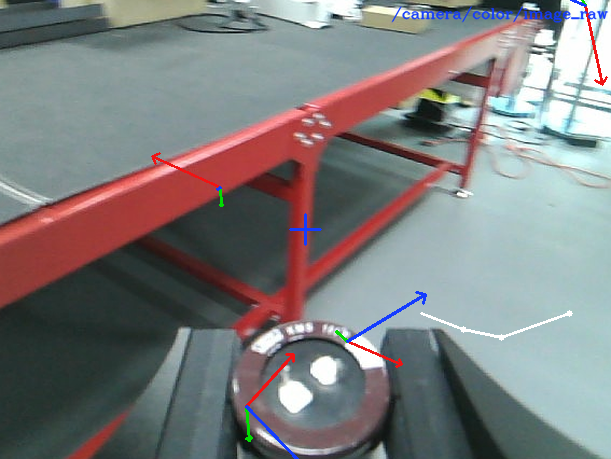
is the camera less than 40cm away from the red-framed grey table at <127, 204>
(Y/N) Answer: N
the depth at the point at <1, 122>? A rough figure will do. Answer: 101cm
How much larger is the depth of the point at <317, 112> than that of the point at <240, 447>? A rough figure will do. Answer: 107cm
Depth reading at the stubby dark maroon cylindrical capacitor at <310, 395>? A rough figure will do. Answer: 10cm
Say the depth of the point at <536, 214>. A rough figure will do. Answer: 218cm
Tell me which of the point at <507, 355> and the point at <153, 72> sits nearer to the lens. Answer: the point at <153, 72>
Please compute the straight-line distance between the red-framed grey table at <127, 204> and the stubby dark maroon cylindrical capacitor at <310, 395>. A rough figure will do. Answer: 79cm
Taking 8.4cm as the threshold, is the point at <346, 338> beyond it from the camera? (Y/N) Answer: Y
